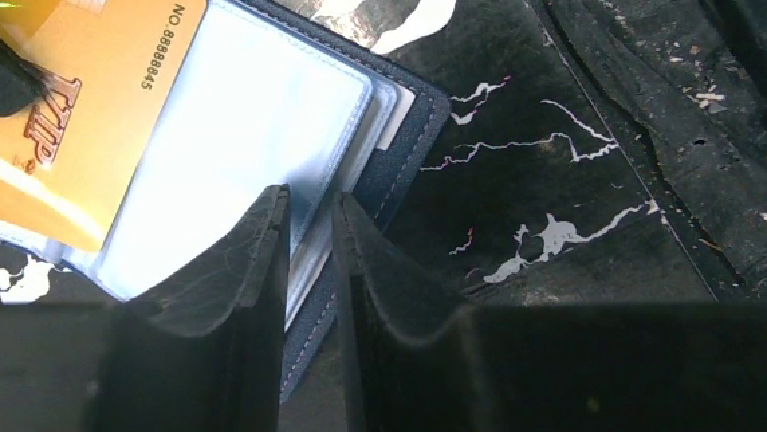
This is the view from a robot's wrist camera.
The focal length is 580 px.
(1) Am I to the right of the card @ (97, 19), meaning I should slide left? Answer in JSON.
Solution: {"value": true}
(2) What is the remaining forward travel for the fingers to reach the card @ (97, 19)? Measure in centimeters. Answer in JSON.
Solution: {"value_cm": 3.0}
